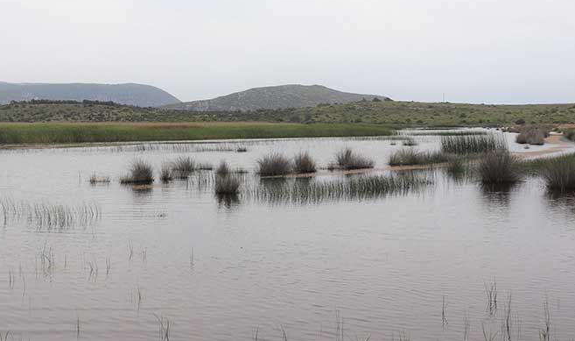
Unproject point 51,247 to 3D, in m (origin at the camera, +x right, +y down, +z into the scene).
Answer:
(-4.51, 1.47, 13.52)

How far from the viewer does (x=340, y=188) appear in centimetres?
2221

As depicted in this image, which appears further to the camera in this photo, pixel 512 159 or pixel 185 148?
pixel 185 148

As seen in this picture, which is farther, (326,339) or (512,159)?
(512,159)

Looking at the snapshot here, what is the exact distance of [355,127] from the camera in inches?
2619

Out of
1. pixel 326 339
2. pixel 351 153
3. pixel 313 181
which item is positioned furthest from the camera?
pixel 351 153

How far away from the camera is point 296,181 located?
25.1 meters

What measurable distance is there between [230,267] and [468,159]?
22.6 meters

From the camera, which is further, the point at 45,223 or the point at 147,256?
the point at 45,223

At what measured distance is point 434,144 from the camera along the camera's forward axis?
4742 centimetres

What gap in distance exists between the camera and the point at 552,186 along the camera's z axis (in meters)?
21.9

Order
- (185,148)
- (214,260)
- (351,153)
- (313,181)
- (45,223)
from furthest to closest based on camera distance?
(185,148), (351,153), (313,181), (45,223), (214,260)

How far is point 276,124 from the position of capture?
68.8 m

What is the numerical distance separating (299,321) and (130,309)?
232 centimetres

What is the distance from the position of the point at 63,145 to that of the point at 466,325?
4324cm

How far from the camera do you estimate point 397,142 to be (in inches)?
1998

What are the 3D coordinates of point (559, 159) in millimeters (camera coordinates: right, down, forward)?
(10336, -432, 27048)

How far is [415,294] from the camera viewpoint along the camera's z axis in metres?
10.0

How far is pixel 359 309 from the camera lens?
9292 mm

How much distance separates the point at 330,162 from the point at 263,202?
12.2 m

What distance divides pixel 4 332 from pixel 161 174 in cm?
1822

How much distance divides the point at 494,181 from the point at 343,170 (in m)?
7.08

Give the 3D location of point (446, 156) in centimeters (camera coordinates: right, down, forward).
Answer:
(724, -64, 3233)
